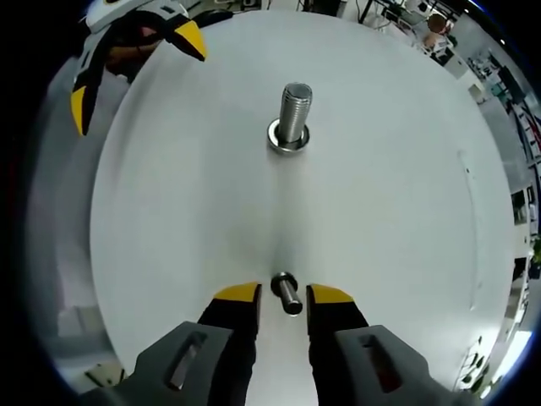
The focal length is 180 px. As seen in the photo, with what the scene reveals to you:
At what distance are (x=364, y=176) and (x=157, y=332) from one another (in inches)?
10.10

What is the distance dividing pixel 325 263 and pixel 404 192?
0.376 feet

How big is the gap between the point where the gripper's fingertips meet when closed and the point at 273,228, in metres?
0.048

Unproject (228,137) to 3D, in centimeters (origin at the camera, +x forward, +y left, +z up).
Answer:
(15.5, 4.5, 6.5)

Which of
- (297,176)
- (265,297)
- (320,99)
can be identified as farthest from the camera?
(320,99)

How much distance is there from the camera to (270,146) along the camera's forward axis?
0.155m

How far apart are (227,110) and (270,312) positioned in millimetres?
194

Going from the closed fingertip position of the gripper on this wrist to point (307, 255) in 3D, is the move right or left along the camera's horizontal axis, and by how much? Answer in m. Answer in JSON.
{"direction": "right", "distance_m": 0.020}

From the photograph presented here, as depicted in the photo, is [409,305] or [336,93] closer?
[409,305]

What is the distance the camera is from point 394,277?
13.7cm

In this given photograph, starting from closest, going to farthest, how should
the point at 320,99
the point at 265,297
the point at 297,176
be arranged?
the point at 265,297 → the point at 297,176 → the point at 320,99

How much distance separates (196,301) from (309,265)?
0.101 meters

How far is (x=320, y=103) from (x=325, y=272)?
0.171 metres

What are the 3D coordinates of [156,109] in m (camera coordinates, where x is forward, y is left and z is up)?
(0.161, 0.148, 0.120)

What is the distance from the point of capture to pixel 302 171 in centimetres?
15.2

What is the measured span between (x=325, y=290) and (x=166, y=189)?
0.501ft

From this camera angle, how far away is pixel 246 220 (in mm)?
141

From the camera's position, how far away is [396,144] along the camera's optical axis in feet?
0.547

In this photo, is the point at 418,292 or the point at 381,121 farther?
the point at 381,121

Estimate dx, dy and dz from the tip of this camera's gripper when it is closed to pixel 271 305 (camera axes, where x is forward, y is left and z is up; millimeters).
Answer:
(3, 8, -18)

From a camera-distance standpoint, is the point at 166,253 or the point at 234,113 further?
the point at 234,113

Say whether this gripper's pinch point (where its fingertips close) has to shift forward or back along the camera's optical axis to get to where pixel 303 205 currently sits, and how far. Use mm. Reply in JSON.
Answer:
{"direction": "forward", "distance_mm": 21}

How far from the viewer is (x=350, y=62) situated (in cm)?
19.6

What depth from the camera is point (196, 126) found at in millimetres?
157

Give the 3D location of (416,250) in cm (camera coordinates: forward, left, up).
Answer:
(14.4, -14.7, -4.7)

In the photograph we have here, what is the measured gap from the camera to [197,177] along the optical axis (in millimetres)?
146

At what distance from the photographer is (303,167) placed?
0.153 meters
